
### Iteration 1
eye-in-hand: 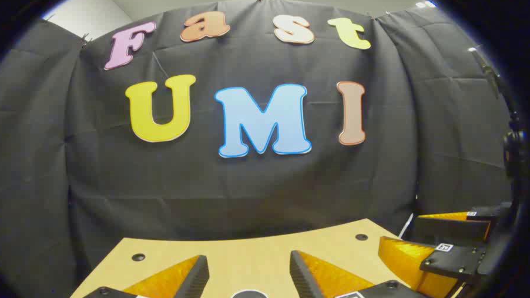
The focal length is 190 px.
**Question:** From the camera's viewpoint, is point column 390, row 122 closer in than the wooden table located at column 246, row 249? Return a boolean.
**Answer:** false

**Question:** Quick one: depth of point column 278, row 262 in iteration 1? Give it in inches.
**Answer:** 21.5 inches


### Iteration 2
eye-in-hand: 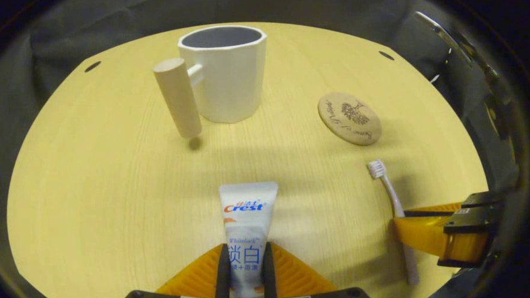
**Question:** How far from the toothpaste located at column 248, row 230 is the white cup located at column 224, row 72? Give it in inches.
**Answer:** 5.7 inches

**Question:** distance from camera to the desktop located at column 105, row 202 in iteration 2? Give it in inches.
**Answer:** 5.5 inches


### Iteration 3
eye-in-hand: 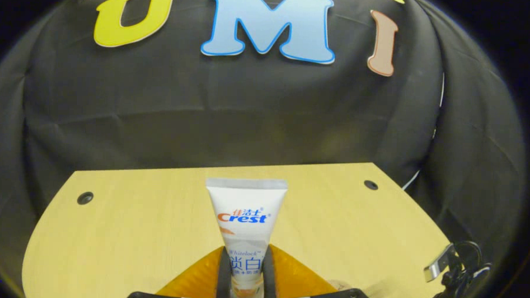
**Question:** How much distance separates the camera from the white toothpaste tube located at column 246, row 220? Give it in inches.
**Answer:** 3.6 inches

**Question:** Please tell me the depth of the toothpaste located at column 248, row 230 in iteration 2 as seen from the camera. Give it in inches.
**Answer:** 4.8 inches

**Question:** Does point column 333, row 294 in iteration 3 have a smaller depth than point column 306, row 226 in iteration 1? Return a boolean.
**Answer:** true


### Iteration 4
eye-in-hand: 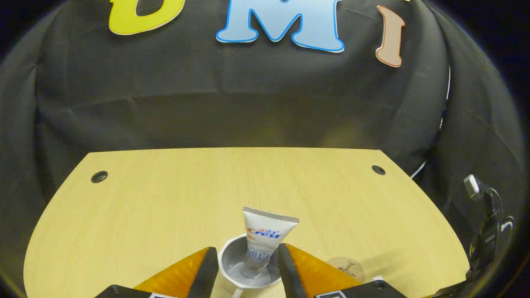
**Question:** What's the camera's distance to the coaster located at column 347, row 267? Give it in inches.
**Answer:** 10.0 inches

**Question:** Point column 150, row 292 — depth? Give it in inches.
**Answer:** 2.2 inches

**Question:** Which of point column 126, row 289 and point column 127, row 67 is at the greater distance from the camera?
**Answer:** point column 127, row 67

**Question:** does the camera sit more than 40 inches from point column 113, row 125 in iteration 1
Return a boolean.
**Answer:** false


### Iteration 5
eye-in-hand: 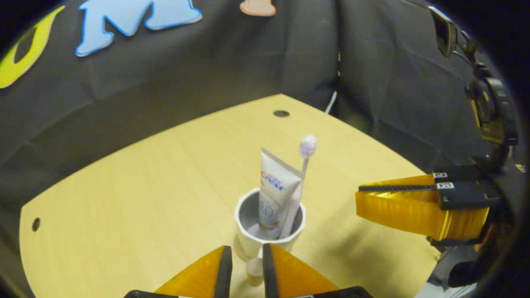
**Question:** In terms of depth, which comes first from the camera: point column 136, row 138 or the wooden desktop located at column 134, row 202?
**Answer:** the wooden desktop located at column 134, row 202

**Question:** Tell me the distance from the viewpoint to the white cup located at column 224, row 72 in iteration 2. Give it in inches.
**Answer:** 5.7 inches

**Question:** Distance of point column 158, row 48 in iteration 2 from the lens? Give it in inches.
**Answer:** 12.8 inches

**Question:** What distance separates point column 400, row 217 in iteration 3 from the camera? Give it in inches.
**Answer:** 16.9 inches

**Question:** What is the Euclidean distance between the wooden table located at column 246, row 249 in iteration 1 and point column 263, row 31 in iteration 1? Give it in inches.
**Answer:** 40.0 inches

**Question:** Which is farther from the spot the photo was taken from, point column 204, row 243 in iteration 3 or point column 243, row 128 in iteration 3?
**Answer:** point column 243, row 128 in iteration 3

